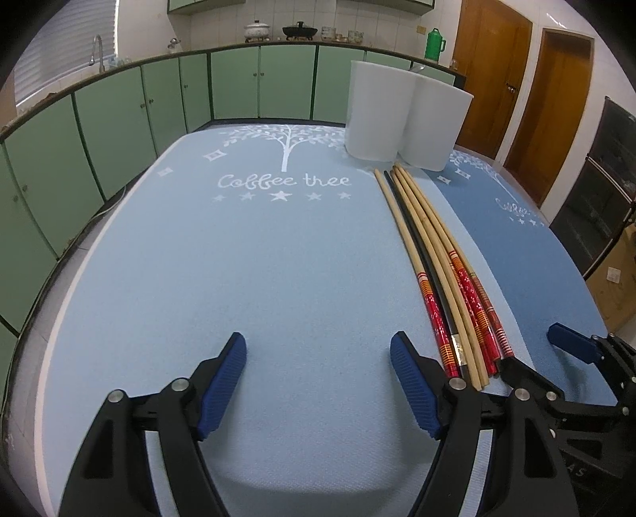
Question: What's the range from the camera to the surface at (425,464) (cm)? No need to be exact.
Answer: 8 cm from the camera.

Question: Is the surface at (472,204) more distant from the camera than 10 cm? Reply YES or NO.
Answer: YES

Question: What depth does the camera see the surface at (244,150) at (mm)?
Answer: Depth: 268 mm.

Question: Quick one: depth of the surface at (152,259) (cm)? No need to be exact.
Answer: Close to 15 cm.

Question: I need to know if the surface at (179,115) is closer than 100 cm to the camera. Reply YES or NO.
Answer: NO

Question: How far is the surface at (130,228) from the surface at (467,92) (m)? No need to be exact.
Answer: Around 2.88 m.

